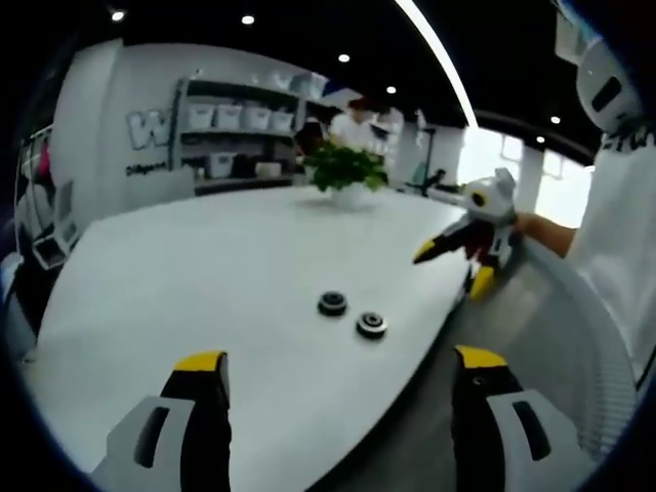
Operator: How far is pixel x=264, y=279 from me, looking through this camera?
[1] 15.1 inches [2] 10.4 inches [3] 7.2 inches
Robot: [1] 15.1 inches
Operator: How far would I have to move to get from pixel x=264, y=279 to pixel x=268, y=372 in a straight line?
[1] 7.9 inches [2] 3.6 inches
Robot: [1] 7.9 inches
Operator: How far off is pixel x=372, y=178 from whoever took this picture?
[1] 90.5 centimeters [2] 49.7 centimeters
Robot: [1] 90.5 centimeters
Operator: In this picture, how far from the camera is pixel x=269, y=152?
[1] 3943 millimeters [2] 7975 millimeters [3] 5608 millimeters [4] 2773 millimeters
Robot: [4] 2773 millimeters
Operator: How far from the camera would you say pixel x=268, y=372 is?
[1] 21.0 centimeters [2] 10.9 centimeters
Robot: [1] 21.0 centimeters
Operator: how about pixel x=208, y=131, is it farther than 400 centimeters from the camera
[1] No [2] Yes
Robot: [1] No
